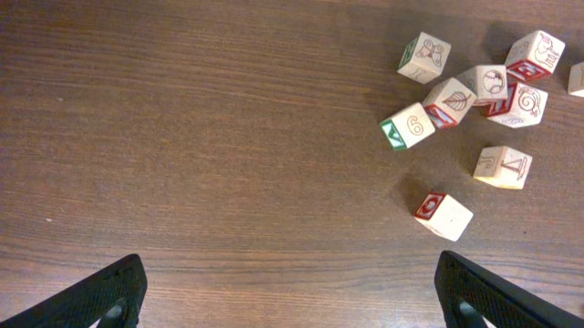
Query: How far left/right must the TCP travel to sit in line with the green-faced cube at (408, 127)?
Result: right: 10.0 centimeters
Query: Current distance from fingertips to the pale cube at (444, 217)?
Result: 20.9 centimeters
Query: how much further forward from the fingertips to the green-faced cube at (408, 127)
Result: 17.3 centimeters
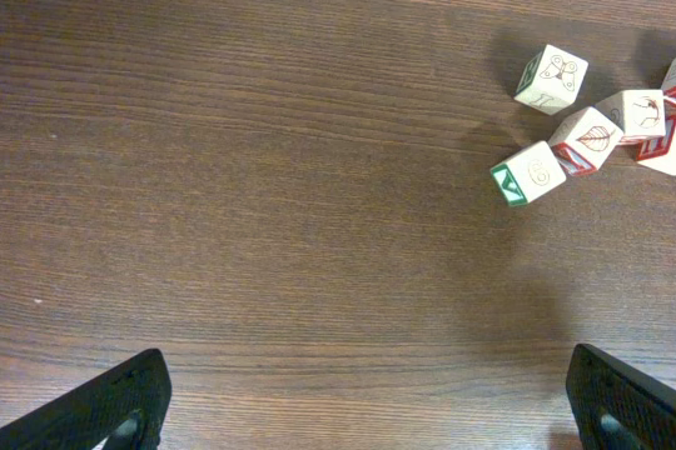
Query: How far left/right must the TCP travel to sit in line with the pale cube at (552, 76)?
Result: right: 11.6 centimeters
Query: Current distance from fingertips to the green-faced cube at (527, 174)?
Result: 20.0 centimeters
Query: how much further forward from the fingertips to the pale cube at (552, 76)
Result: 20.4 centimeters
